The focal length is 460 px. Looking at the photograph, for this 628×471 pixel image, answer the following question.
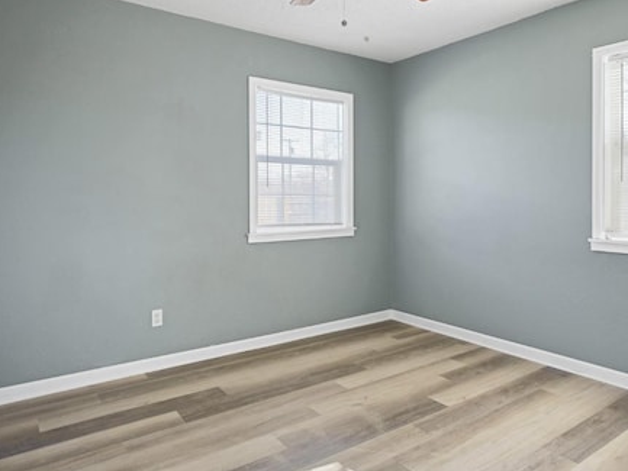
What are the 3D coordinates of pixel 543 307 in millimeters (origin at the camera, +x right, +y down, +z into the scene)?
(1766, 559, 3406)

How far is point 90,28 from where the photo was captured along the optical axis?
325cm

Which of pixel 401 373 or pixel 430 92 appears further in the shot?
pixel 430 92

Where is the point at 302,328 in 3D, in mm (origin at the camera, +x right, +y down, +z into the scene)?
(-90, 844, 4288)

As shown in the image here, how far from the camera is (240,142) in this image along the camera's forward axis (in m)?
3.87

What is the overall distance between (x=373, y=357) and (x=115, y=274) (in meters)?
2.02

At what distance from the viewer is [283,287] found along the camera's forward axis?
13.7ft

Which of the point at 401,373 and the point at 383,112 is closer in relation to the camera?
the point at 401,373

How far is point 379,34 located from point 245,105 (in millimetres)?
1290

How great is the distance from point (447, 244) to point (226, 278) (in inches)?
78.4

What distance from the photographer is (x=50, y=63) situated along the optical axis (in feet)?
10.3

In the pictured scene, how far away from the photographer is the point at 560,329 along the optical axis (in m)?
3.30

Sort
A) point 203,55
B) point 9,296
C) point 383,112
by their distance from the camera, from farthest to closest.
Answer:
point 383,112
point 203,55
point 9,296

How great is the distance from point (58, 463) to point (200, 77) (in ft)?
8.79

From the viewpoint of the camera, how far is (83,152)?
3.28m

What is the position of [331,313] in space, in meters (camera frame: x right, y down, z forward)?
(0.18, 0.75, 4.47)

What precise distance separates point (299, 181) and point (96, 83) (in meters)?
1.77

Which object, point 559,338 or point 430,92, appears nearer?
point 559,338

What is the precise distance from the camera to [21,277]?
124 inches

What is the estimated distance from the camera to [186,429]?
2684 millimetres

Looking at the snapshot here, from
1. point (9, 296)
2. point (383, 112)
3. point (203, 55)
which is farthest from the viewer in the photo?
point (383, 112)

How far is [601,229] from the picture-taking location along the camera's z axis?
3.00 metres

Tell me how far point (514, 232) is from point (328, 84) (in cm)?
217
